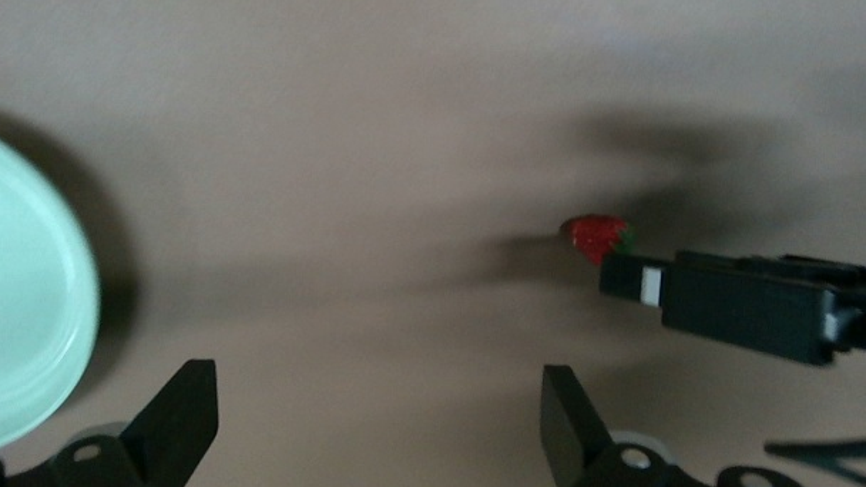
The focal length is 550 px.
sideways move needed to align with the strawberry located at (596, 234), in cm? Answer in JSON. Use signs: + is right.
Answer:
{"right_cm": 11}
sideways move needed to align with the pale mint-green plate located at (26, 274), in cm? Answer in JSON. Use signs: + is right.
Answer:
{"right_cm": -21}
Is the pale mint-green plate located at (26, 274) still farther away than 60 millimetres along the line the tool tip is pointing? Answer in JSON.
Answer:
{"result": true}
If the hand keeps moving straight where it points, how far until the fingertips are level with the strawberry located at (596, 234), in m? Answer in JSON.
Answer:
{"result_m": 0.14}
